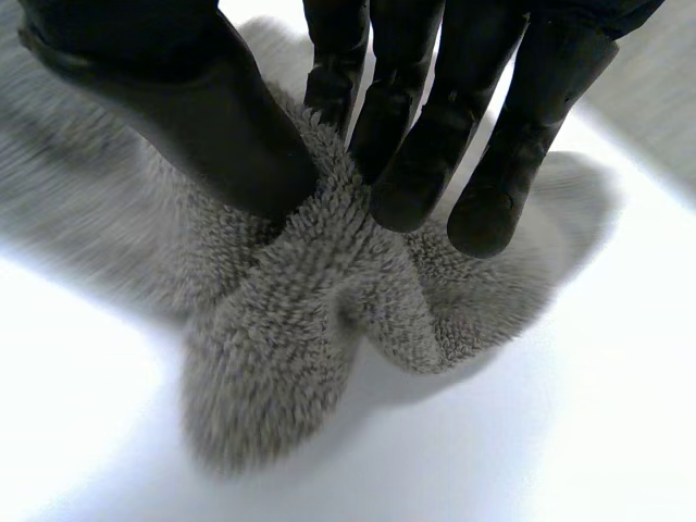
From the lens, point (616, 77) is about 53cm away.
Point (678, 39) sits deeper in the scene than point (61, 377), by 22cm.
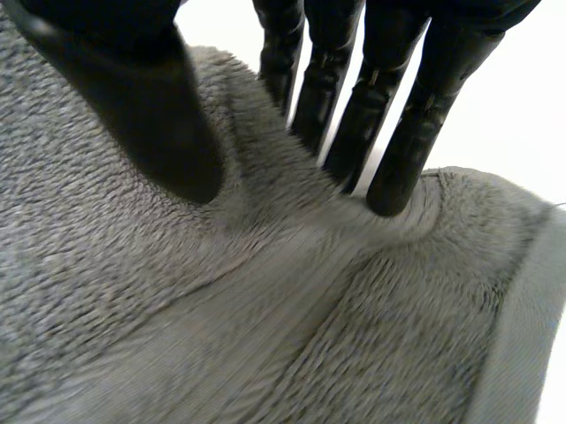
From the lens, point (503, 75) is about 37cm away.
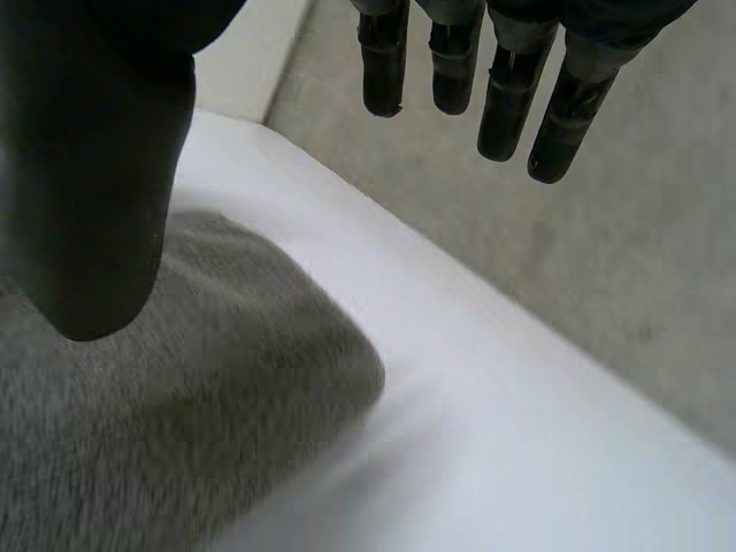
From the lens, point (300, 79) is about 89cm away.
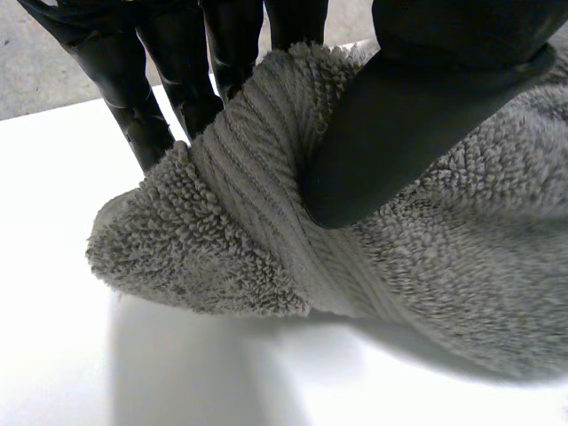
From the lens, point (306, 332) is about 27cm away.
